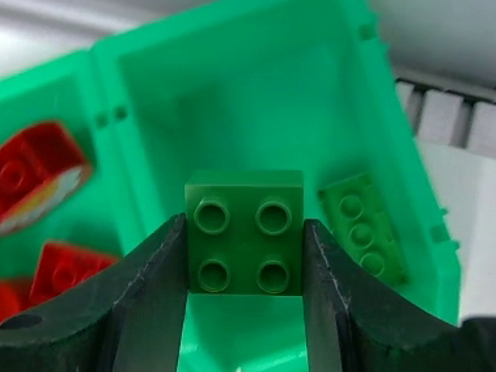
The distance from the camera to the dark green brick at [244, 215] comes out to one hundred thirty-eight millimetres.
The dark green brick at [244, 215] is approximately thirty millimetres in width.
